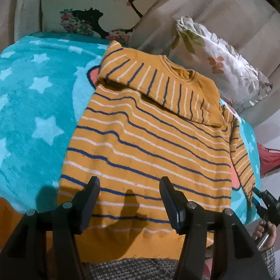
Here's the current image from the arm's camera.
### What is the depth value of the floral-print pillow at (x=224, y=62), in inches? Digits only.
13.2

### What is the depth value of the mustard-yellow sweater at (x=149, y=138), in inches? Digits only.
9.7

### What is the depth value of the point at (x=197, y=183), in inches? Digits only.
9.8

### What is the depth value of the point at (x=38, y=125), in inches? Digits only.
6.9

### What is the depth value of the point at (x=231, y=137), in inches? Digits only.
14.2

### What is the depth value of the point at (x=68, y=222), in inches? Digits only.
2.1

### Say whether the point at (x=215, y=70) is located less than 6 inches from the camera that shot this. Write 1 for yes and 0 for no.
0

